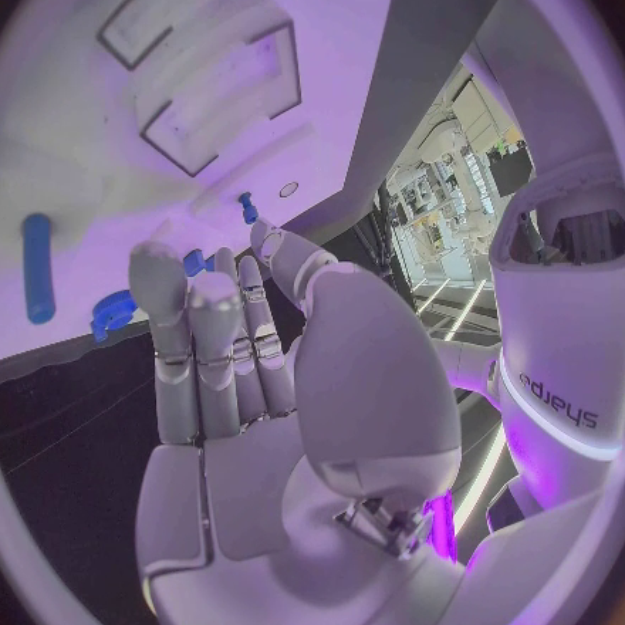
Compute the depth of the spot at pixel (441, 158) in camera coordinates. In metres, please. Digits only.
2.048
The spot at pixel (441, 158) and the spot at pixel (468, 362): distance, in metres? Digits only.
2.876
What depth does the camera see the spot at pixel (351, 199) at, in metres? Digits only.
0.360
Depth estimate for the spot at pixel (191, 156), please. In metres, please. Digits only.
0.068
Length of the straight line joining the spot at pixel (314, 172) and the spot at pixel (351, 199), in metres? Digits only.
0.200
